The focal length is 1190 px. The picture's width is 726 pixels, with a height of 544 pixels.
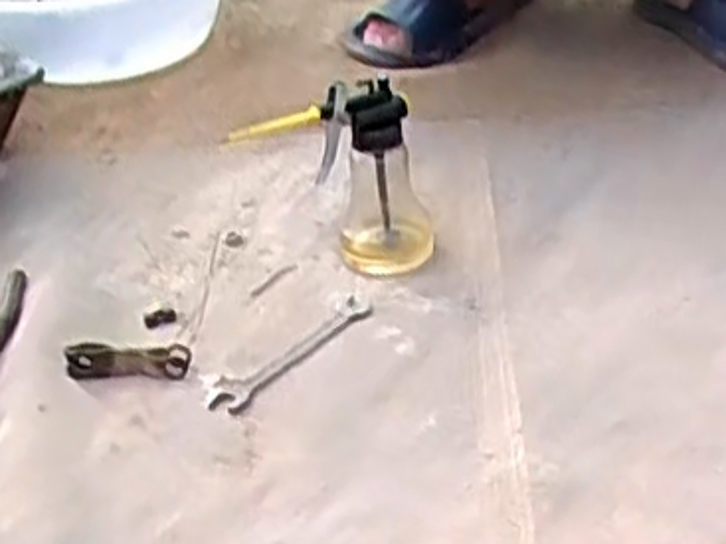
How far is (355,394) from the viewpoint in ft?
2.833

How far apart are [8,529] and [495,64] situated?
790 millimetres

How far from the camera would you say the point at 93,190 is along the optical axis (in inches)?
45.48

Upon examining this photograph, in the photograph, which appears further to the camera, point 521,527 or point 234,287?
point 234,287

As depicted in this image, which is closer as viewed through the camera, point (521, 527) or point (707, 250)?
point (521, 527)

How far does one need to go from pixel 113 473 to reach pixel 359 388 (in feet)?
0.593

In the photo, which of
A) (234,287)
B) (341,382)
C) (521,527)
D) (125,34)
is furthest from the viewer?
(125,34)

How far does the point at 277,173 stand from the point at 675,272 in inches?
16.24

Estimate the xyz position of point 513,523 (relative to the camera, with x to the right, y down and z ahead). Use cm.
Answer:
(9.5, 15.9, 74.1)

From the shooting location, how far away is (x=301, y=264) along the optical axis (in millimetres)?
1032

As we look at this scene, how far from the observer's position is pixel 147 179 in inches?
45.47

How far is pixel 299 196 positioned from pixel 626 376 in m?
0.400

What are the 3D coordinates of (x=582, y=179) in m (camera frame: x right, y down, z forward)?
(0.196, -0.083, 1.052)

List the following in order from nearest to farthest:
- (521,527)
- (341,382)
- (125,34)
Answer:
(521,527), (341,382), (125,34)

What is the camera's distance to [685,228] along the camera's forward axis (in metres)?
0.990

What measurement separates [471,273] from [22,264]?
386 millimetres

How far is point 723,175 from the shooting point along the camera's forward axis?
1.049 metres

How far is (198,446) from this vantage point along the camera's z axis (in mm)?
829

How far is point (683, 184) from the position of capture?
41.14 inches

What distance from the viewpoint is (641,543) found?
70.1cm

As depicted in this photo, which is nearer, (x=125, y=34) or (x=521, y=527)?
(x=521, y=527)

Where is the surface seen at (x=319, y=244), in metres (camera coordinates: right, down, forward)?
(-0.037, -0.024, 1.045)

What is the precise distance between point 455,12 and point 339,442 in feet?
2.418
